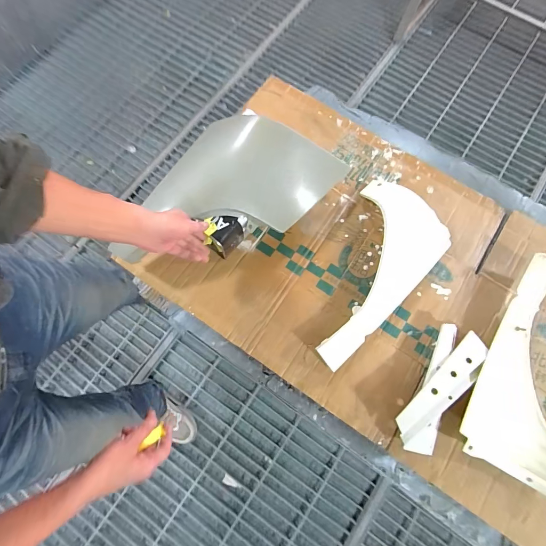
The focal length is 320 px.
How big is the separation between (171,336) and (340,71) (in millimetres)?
1528

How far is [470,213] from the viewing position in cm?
72.1

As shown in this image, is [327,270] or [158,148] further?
[158,148]

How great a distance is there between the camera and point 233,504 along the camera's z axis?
3.560 ft

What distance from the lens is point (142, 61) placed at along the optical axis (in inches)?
66.34

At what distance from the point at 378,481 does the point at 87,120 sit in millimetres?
1940

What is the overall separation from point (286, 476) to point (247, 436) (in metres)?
0.186

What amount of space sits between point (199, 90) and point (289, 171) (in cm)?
123.4

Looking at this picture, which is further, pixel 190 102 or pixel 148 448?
pixel 190 102

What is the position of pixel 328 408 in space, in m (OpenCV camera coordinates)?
(0.102, 0.250, 0.595)

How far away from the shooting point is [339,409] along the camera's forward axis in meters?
0.597

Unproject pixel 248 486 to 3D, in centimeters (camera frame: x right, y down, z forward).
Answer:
(-8.2, 72.6, 109.5)

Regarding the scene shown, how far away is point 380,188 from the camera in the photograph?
705 mm

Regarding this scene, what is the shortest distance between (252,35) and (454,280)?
1.733 meters

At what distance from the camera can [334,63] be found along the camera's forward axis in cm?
165.5

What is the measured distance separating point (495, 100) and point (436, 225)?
1326 mm

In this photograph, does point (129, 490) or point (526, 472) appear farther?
point (129, 490)

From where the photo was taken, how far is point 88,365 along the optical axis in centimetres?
120.9

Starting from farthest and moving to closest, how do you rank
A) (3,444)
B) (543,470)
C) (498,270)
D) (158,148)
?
(158,148) > (498,270) > (543,470) > (3,444)

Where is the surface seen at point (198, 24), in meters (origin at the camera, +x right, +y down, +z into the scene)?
(-0.404, -1.342, 1.737)

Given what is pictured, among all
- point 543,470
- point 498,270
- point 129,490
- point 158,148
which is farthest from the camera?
point 158,148

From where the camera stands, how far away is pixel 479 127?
1.509 m

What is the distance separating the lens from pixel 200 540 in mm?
1057
